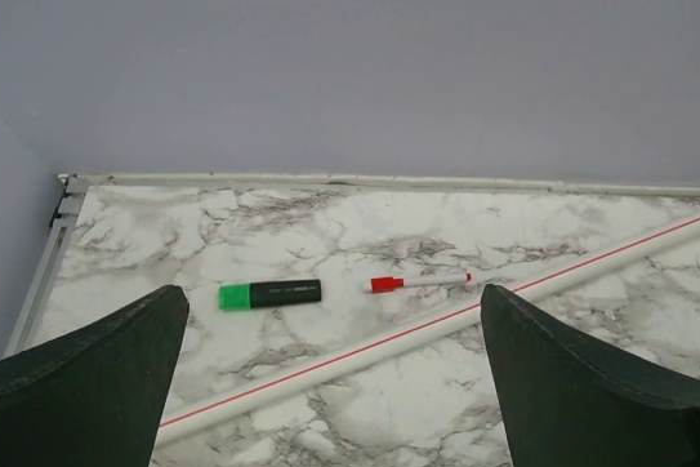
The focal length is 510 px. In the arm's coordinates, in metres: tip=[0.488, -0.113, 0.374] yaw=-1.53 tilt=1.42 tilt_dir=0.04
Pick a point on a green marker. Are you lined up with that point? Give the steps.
Green marker: pixel (271, 293)
Going straight down, the gripper lands at: (354, 458)
Error right in the picture ≈ -0.085 m
Error up in the picture ≈ 0.154 m
Picture right, in the arm's axes = (cos(yaw), sin(yaw)) = (cos(-1.53), sin(-1.53)) = (0.041, -0.999)
Picture up, in the arm's axes = (-sin(yaw), cos(yaw)) = (0.999, 0.041)
Move = error right × picture right + error up × picture up = -0.085 × (0.041, -0.999) + 0.154 × (0.999, 0.041) = (0.150, 0.091) m
Target = tip + move = (0.488, -0.113) + (0.150, 0.091) = (0.638, -0.022) m
Distance to move = √(0.150² + 0.091²) = 0.175 m
Lined up (within 0.02 m)? 0.175 ≥ 0.02, so no
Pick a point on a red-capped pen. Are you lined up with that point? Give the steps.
Red-capped pen: pixel (422, 281)
Going straight down, the gripper lands at: (354, 458)
Error right in the picture ≈ 0.071 m
Error up in the picture ≈ 0.169 m
Picture right, in the arm's axes = (cos(yaw), sin(yaw)) = (cos(-1.53), sin(-1.53)) = (0.041, -0.999)
Picture up, in the arm's axes = (-sin(yaw), cos(yaw)) = (0.999, 0.041)
Move = error right × picture right + error up × picture up = 0.071 × (0.041, -0.999) + 0.169 × (0.999, 0.041) = (0.172, -0.064) m
Target = tip + move = (0.488, -0.113) + (0.172, -0.064) = (0.660, -0.177) m
Distance to move = √(0.172² + (-0.064)²) = 0.184 m
Lined up (within 0.02 m)? 0.184 ≥ 0.02, so no
